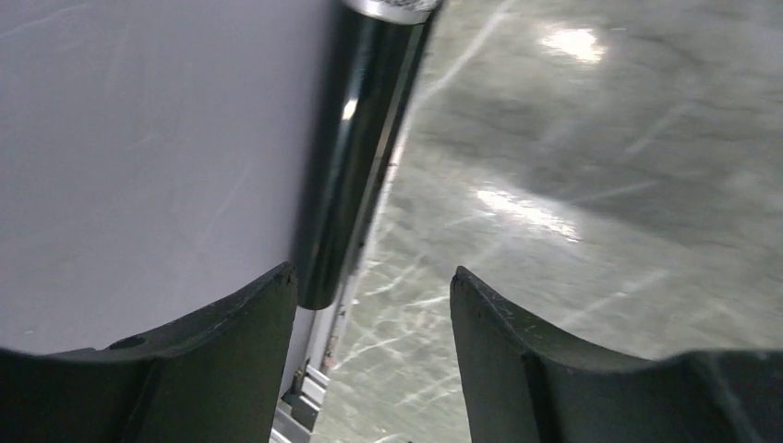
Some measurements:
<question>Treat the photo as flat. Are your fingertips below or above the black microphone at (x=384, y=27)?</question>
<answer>Below.</answer>
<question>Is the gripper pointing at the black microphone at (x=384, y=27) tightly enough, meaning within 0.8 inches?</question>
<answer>no</answer>
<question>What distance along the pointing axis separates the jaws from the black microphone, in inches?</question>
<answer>About 3.6 inches.</answer>
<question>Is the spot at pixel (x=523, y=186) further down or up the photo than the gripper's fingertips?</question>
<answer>Up.</answer>
